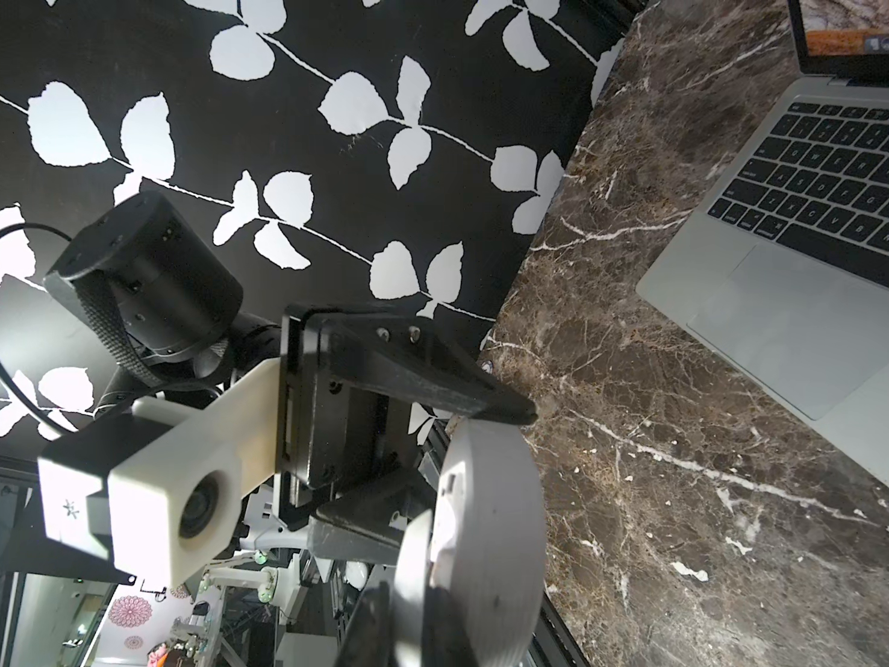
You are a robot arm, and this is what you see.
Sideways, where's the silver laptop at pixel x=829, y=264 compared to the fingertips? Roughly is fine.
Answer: right by 33 centimetres
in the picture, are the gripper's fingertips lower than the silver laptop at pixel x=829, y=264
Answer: yes
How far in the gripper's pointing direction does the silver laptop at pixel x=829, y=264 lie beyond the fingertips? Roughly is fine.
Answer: 25 centimetres
